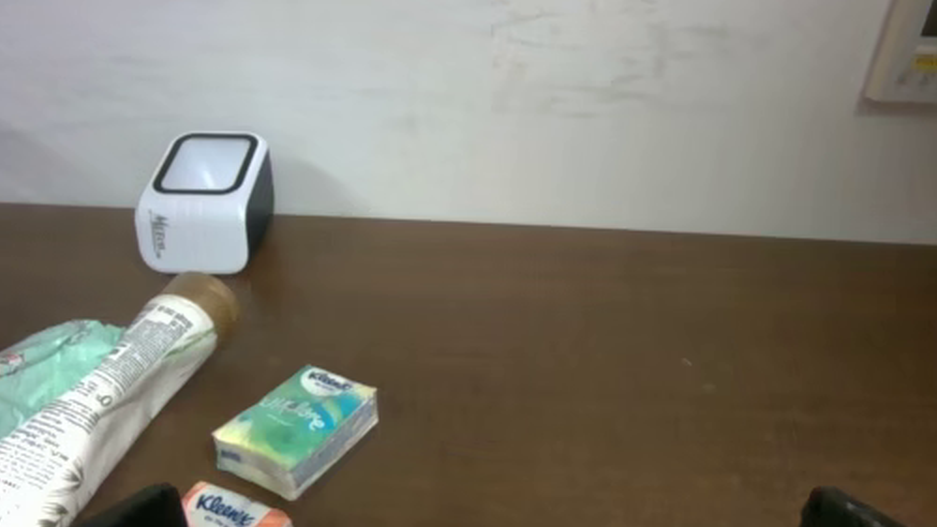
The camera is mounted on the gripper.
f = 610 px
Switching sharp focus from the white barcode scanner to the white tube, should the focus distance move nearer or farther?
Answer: nearer
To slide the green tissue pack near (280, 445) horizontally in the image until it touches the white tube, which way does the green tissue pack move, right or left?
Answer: left
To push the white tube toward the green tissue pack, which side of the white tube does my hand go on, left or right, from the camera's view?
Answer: left
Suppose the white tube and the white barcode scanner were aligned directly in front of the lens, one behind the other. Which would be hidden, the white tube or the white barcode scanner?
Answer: the white barcode scanner
